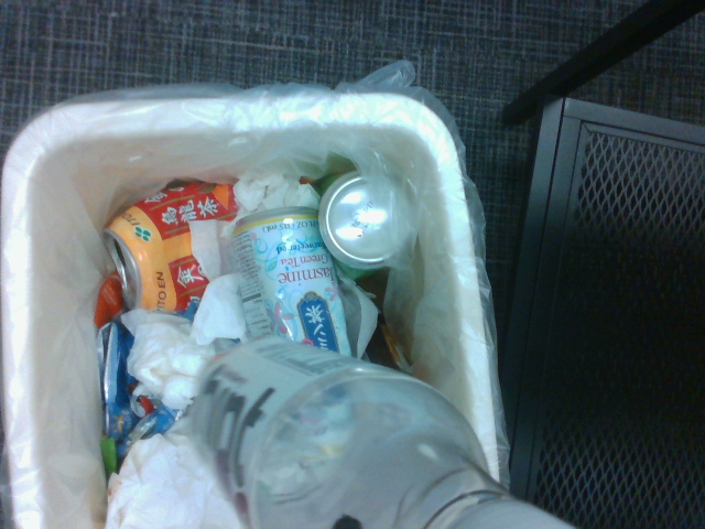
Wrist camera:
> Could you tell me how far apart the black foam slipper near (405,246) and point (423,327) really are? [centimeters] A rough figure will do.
not found
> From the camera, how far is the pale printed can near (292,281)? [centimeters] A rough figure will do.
40
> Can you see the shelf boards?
no
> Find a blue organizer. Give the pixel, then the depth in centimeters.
blue organizer not visible
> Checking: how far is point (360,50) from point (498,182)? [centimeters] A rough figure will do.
21
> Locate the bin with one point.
(463,287)
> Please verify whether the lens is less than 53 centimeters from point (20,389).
yes
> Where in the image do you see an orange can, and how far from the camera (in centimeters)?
(166,236), 42 centimeters
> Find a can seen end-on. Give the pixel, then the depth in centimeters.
(366,218), 38 centimeters
